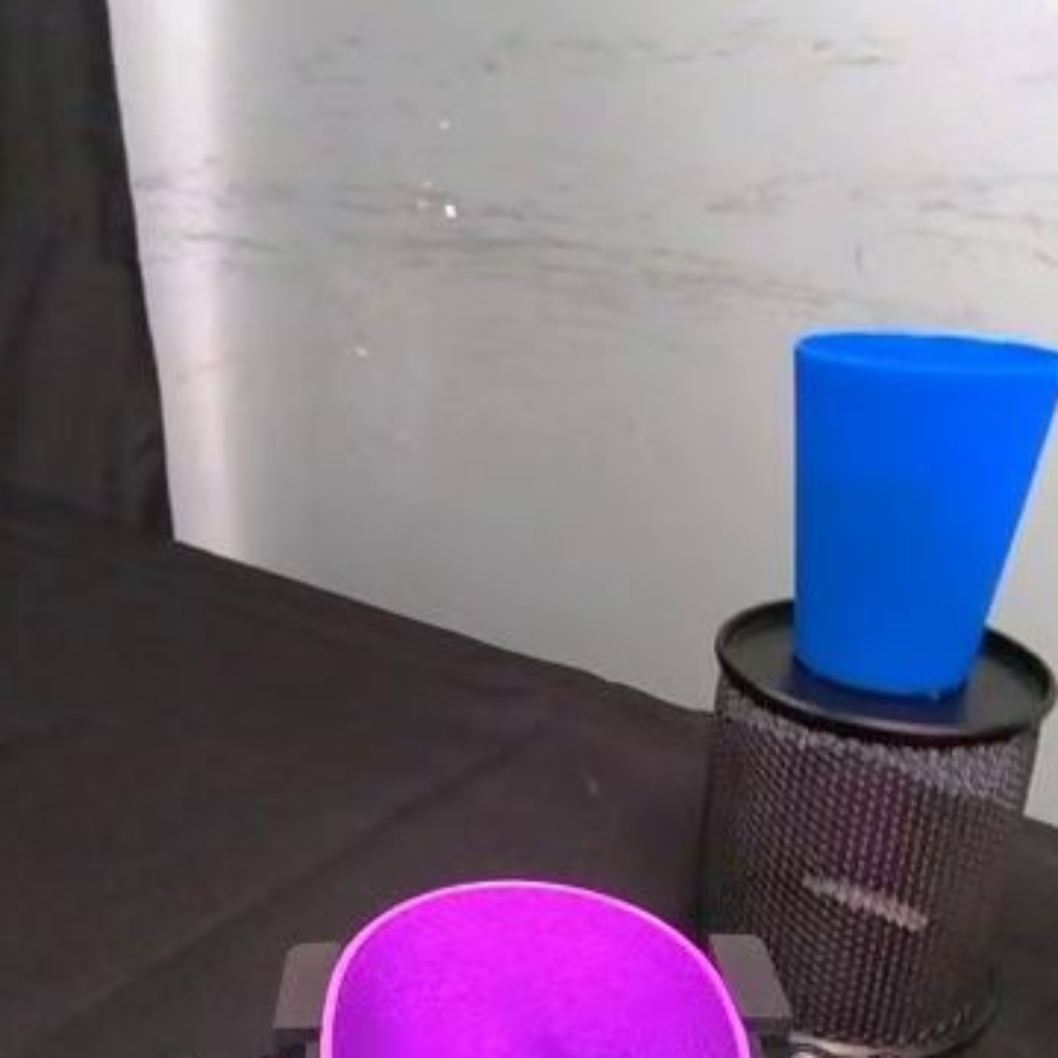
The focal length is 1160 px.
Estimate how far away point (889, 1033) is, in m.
0.295
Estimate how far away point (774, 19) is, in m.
0.677
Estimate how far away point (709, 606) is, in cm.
81.3
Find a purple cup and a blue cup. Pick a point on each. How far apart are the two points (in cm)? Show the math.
Purple cup: pixel (536, 1053), depth: about 16.8 cm
Blue cup: pixel (921, 430), depth: about 25.6 cm
Difference in the image plane: about 14.0 cm
Depth difference = 25.6 - 16.8 = 8.8 cm
Straight-line distance = sqrt(difference in the image plane^2 + depth difference^2) = sqrt(14.0^2 + 8.8^2) = 16.5 cm
